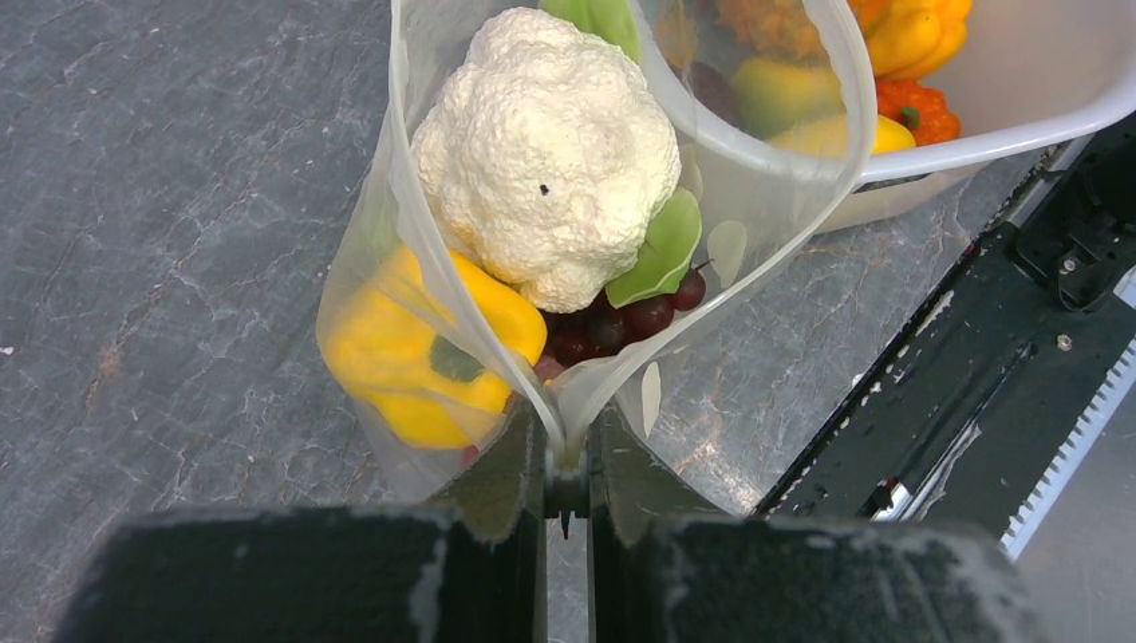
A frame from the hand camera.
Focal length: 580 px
Assuming the axes x forward, y right, z up, what is the location of the yellow pepper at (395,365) in centimeters relative to the camera? Answer: (18.3, -5.7, -1.3)
Find the white cauliflower in the camera frame (x forward, y right, z up) and report its coordinates in centimeters. Answer: (19.7, -1.1, 6.0)
